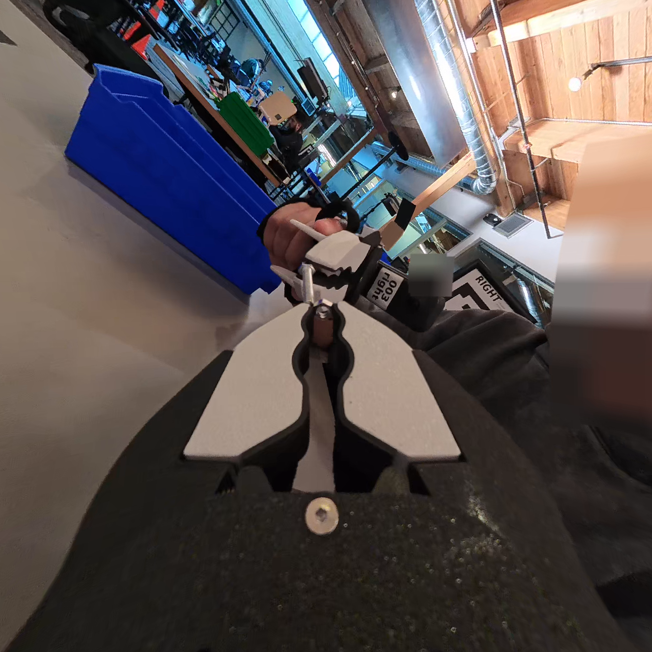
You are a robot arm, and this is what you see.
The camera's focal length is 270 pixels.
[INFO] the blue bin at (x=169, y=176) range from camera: 12.9 inches
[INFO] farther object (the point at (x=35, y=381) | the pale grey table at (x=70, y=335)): the pale grey table at (x=70, y=335)
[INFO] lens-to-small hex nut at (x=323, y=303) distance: 5.2 inches
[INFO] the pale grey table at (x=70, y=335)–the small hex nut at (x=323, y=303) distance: 7.7 inches
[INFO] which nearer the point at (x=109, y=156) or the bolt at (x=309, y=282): the bolt at (x=309, y=282)
